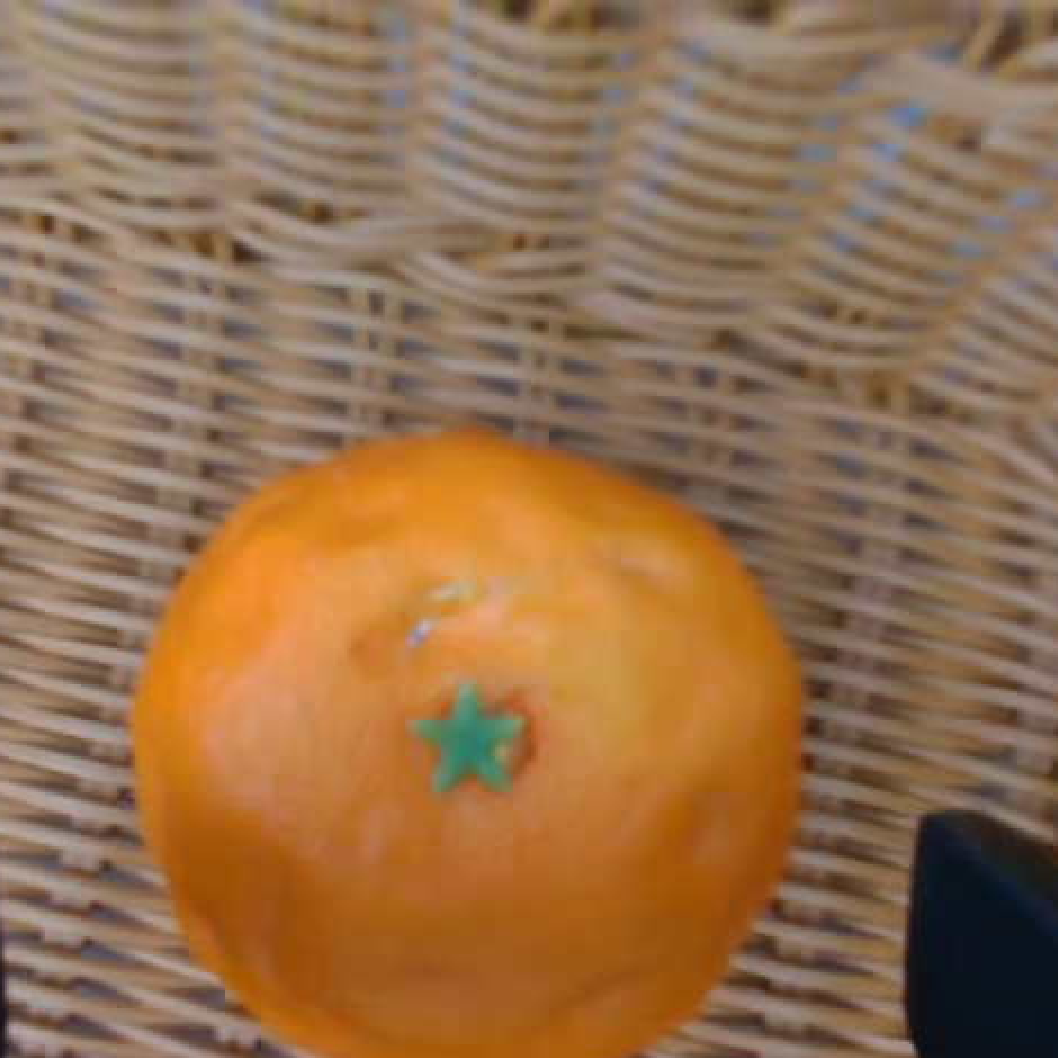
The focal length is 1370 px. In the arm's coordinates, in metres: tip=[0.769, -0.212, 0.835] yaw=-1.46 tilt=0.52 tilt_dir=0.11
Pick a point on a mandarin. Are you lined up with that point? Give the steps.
Mandarin: at (473, 755)
Where the gripper would land: (430, 870)
Error right in the picture ≈ 0.004 m
Error up in the picture ≈ 0.012 m
Picture right, in the arm's axes = (cos(yaw), sin(yaw)) = (cos(-1.46), sin(-1.46)) = (0.111, -0.994)
Picture up, in the arm's axes = (-sin(yaw), cos(yaw)) = (0.994, 0.111)
Move = error right × picture right + error up × picture up = 0.004 × (0.111, -0.994) + 0.012 × (0.994, 0.111) = (0.012, -0.003) m
New position = tip + move = (0.769, -0.212) + (0.012, -0.003) = (0.781, -0.215) m
Distance to move = √(0.012² + (-0.003)²) = 0.012 m
Lined up (within 0.02 m)? 0.012 < 0.02, so yes
